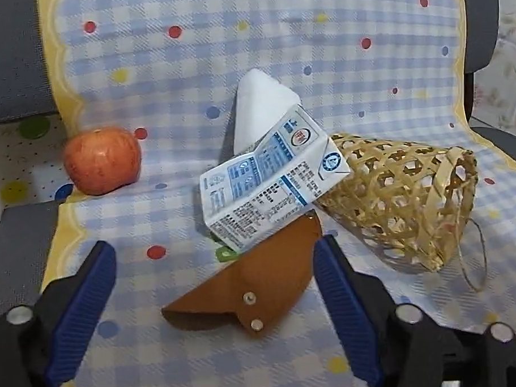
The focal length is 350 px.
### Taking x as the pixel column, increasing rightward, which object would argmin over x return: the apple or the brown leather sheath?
the apple

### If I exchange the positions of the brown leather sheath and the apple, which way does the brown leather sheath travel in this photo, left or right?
left

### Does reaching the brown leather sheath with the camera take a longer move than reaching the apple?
no

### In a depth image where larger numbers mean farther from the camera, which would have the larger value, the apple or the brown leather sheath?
the apple

